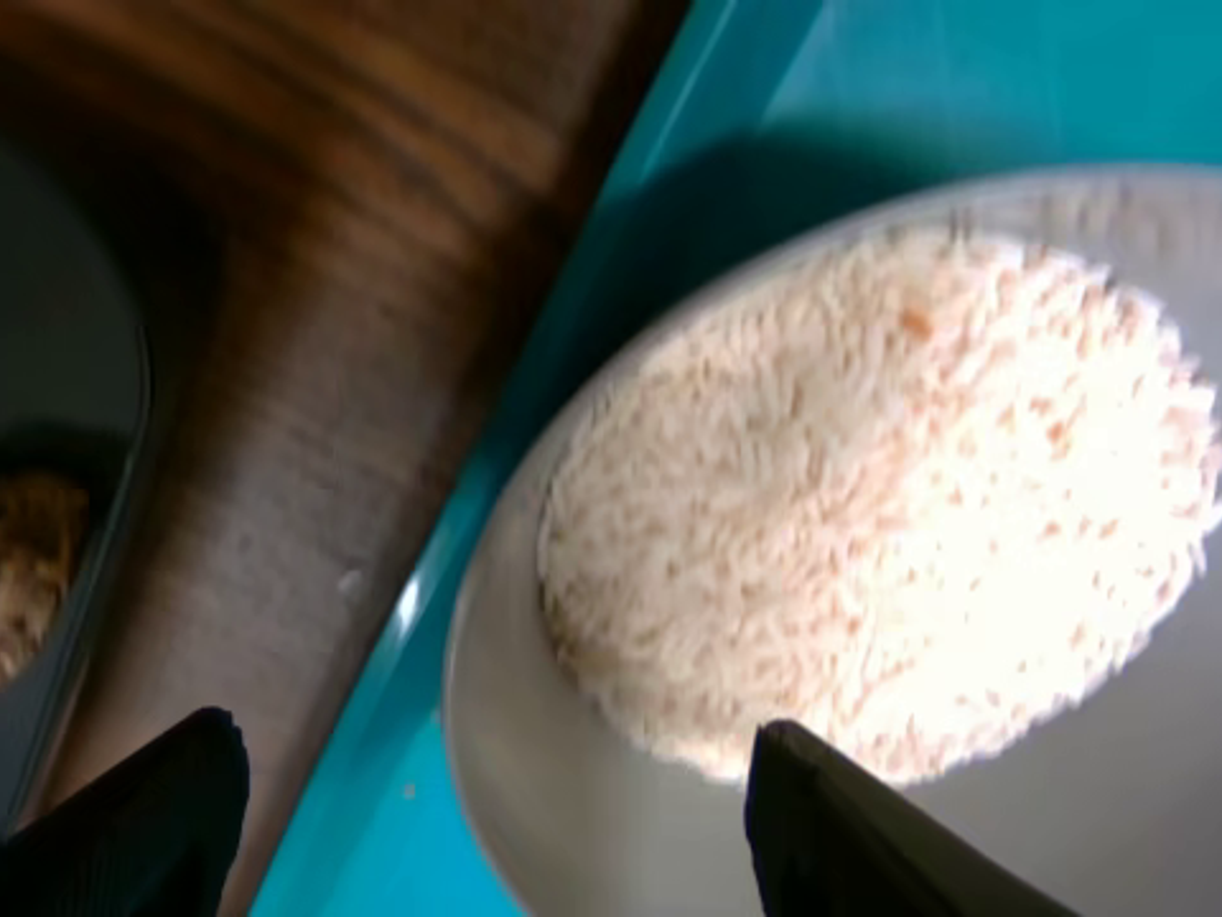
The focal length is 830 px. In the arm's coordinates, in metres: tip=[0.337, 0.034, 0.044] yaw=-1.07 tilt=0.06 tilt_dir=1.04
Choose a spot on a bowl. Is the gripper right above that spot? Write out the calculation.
Bowl: pixel (1116, 813)
Going straight down, the gripper lands at: (496, 650)
Error right in the image ≈ 0.092 m
Error up in the image ≈ -0.026 m
Image right, in the arm's axes = (cos(yaw), sin(yaw)) = (cos(-1.07), sin(-1.07)) = (0.480, -0.877)
Image up, in the arm's axes = (-sin(yaw), cos(yaw)) = (0.877, 0.480)
Move = error right × image right + error up × image up = 0.092 × (0.480, -0.877) + (-0.026) × (0.877, 0.480) = (0.021, -0.093) m
Target = tip + move = (0.337, 0.034) + (0.021, -0.093) = (0.358, -0.059) m
Distance to move = √(0.021² + (-0.093)²) = 0.095 m
Lined up (within 0.02 m)? 0.095 ≥ 0.02, so no
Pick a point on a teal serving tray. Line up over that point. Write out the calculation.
Teal serving tray: pixel (833, 103)
Going straight down, the gripper lands at: (496, 650)
Error right in the image ≈ 0.044 m
Error up in the image ≈ 0.070 m
Image right, in the arm's axes = (cos(yaw), sin(yaw)) = (cos(-1.07), sin(-1.07)) = (0.480, -0.877)
Image up, in the arm's axes = (-sin(yaw), cos(yaw)) = (0.877, 0.480)
Move = error right × image right + error up × image up = 0.044 × (0.480, -0.877) + 0.070 × (0.877, 0.480) = (0.083, -0.005) m
Target = tip + move = (0.337, 0.034) + (0.083, -0.005) = (0.420, 0.029) m
Distance to move = √(0.083² + (-0.005)²) = 0.083 m
Lined up already (within 0.02 m)? 0.083 ≥ 0.02, so no
